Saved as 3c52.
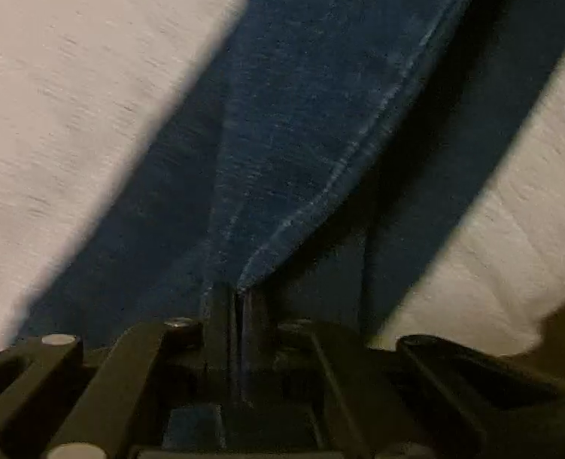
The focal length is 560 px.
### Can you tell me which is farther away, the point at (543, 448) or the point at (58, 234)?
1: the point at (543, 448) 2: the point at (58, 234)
2

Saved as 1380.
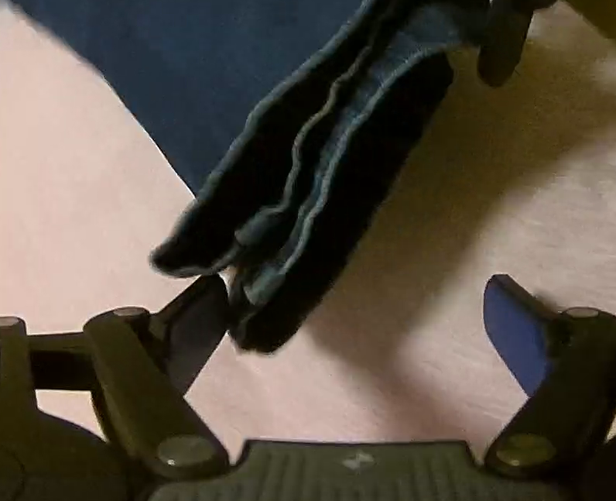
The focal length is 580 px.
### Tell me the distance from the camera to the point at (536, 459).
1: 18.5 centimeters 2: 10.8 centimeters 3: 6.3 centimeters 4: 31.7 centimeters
3

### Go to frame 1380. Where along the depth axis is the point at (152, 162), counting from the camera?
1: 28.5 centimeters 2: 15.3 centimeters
1

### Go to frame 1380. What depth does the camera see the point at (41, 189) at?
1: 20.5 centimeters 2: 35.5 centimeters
2

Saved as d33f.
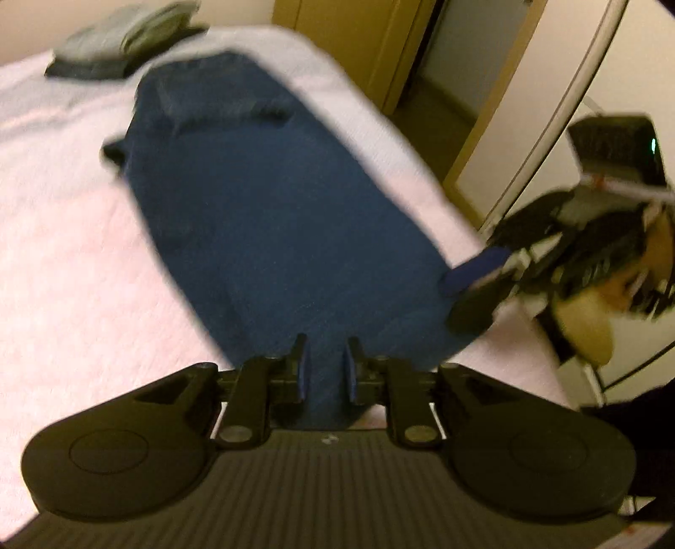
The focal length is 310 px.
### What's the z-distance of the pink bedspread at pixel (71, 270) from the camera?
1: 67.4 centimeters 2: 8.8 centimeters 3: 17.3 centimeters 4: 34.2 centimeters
3

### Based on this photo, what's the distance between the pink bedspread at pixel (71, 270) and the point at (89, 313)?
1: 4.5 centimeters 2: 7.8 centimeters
1

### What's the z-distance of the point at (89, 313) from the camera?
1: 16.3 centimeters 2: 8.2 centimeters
1

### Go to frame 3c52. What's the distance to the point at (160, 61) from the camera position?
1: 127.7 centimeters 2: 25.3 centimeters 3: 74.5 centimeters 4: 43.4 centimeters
2

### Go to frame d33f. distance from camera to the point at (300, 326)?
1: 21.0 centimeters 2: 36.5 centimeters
1

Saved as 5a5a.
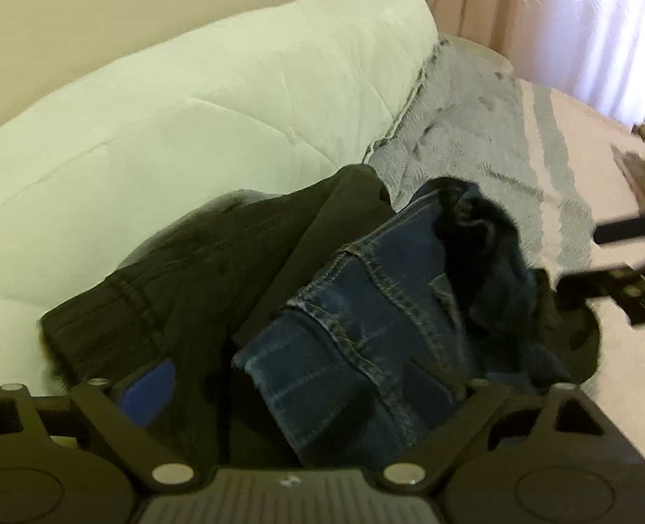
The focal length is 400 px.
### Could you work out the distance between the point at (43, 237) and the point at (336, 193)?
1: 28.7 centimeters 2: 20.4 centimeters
2

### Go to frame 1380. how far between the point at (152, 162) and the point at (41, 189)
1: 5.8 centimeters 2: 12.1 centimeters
2

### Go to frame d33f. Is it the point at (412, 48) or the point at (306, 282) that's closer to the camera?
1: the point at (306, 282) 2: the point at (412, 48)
1

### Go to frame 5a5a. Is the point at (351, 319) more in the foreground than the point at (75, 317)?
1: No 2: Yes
1

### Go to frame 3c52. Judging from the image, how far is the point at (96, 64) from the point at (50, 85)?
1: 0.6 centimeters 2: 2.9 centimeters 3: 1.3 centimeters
2

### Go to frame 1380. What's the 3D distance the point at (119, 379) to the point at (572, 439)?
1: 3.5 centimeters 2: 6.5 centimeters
2

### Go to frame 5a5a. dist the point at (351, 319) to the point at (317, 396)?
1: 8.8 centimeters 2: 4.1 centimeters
2

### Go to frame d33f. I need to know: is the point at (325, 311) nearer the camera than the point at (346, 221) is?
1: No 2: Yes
2

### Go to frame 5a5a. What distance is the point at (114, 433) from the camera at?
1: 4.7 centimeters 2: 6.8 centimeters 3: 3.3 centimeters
2

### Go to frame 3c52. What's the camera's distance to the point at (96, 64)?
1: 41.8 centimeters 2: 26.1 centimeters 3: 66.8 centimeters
2

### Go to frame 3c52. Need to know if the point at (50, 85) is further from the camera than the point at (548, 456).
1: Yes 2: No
1

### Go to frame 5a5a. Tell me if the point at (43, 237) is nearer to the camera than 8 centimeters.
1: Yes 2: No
2

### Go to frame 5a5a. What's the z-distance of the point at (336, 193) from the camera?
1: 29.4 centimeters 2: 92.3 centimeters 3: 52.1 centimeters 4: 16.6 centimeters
1

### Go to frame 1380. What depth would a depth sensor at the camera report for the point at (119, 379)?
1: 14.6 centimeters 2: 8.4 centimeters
2

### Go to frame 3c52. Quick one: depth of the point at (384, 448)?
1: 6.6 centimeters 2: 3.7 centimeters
1

